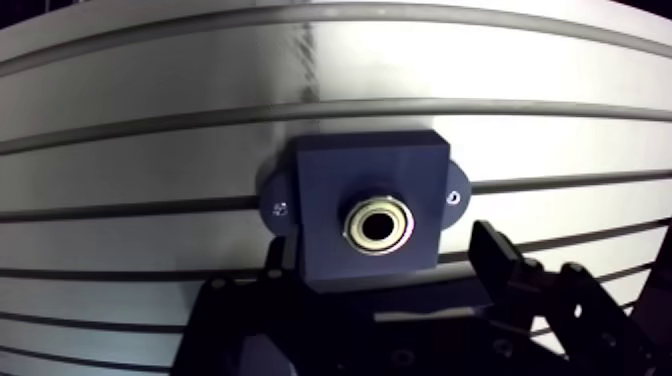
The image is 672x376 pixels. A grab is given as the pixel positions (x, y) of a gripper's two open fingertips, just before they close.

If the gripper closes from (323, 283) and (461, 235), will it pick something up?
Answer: No

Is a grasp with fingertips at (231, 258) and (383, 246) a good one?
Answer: No

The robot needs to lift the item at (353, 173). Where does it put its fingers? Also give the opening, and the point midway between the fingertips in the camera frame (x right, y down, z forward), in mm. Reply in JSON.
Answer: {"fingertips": [[286, 206], [447, 195]], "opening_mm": 90, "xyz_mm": [26, 5, 207]}

